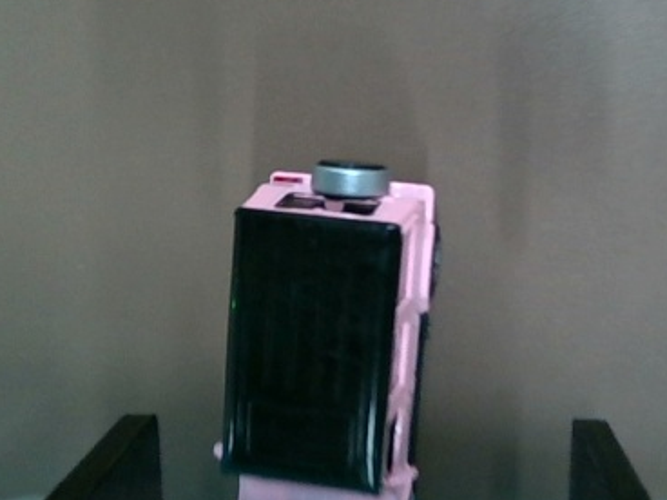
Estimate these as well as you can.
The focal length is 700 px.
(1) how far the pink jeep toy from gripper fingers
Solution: It's 43 mm.
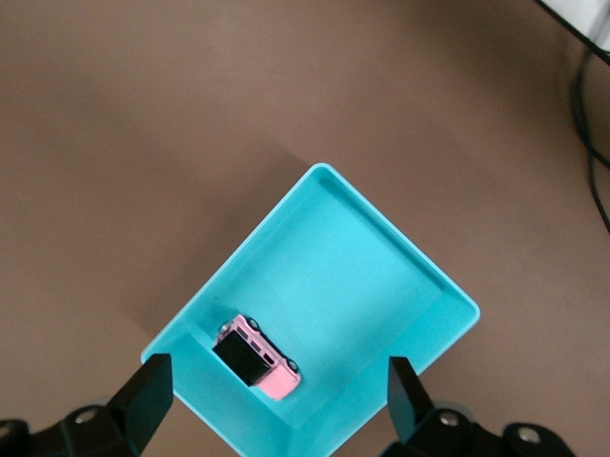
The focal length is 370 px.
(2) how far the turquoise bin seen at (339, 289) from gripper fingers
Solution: It's 342 mm.
